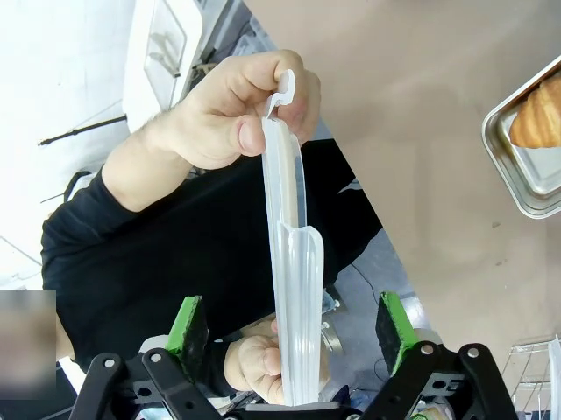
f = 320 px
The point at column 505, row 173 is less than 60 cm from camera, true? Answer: Yes
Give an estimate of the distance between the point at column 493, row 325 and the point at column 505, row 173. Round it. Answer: About 25 cm
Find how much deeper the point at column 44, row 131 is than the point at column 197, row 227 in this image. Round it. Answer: About 118 cm
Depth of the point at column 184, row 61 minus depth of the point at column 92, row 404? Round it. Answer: About 79 cm
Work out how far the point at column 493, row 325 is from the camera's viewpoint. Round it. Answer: About 39 cm
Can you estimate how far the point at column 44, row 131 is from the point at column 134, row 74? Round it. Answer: About 105 cm
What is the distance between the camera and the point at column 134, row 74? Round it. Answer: About 127 cm
